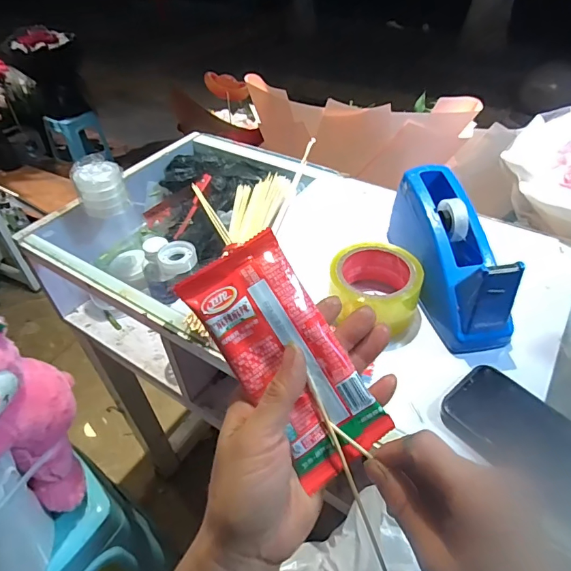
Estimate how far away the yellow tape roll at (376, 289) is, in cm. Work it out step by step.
Edges: (389, 244), (389, 349)
Physical size ~ 12.1 cm
Apparent size = 349 - 244 = 105 px
Focal length ~ 430 px
Depth = focal length * physical size / apparent size = 430 * 12.1 / 105 = 49.6 cm
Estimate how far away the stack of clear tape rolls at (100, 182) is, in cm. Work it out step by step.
Edges: (88, 155), (113, 216)
Physical size ~ 10.2 cm
Apparent size = sqrt((113 - 88)**2 + (216 - 155)**2) = 66 px
Depth = focal length * physical size / apparent size = 430 * 10.2 / 66 = 66.5 cm
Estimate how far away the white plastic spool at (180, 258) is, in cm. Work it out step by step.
Edges: (157, 258), (197, 258)
Physical size ~ 5.4 cm
Apparent size = 197 - 157 = 40 px
Depth = focal length * physical size / apparent size = 430 * 5.4 / 40 = 58.0 cm
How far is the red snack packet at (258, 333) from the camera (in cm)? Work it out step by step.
Edges: (206, 265), (340, 471)
Physical size ~ 14.0 cm
Apparent size = sqrt((340 - 206)**2 + (471 - 265)**2) = 246 px
Depth = focal length * physical size / apparent size = 430 * 14.0 / 246 = 24.5 cm
